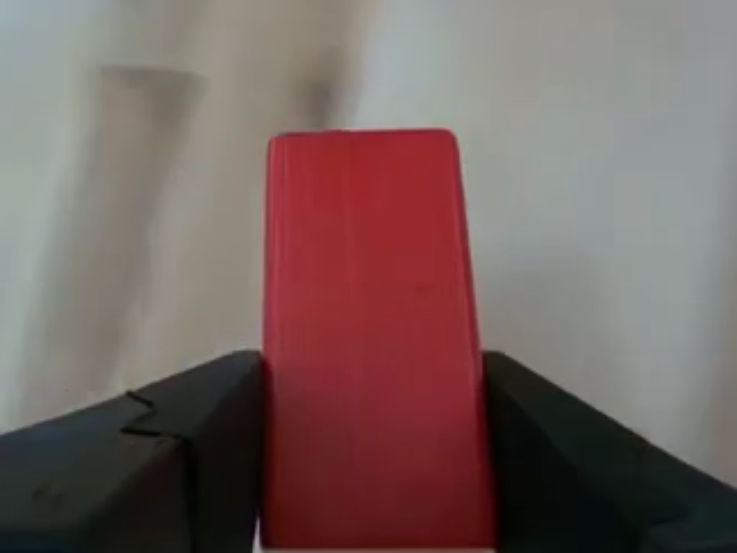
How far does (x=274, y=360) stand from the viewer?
0.10m

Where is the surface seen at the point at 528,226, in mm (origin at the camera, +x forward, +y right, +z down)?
(170, 35, -11)

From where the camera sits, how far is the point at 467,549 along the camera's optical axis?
9.2 centimetres

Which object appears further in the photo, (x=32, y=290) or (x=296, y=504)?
(x=32, y=290)

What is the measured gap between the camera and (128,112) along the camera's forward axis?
207 mm

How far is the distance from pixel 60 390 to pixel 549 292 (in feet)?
0.43

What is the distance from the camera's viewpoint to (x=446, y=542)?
3.60 inches

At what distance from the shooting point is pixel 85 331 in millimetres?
197

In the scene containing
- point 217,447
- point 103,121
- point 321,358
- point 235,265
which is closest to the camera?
point 217,447

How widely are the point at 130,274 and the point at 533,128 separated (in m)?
0.11

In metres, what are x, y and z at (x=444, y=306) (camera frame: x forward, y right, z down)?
(0.100, 0.010, 0.004)

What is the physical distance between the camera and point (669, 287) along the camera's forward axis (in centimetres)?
16.0

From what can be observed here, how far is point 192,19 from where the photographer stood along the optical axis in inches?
8.13

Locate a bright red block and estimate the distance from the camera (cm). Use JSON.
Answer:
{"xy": [369, 301], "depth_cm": 10.0}

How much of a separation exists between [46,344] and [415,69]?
125 mm

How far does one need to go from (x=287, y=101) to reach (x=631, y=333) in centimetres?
10.1

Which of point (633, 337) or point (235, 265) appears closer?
point (633, 337)

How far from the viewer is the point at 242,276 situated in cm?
18.7
